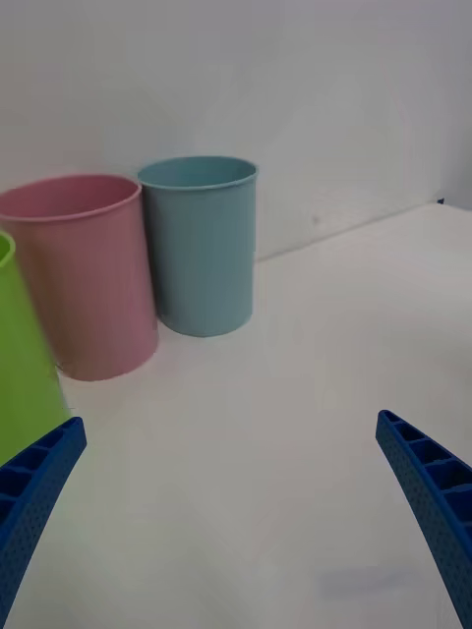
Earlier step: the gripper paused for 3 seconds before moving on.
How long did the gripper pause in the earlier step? 3 seconds
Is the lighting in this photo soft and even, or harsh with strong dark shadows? Soft and even
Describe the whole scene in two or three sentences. Three open-topped containers, coloured lime green, pink and light blue, stand on the left side of a plain white surface in front of a pale wall. The right side of the surface is mostly empty. Two dark blue gripper fingers reach in from the lower left and lower right edges.
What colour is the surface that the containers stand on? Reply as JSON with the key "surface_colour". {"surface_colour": "white"}
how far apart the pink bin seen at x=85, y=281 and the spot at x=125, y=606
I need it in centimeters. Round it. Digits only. 30
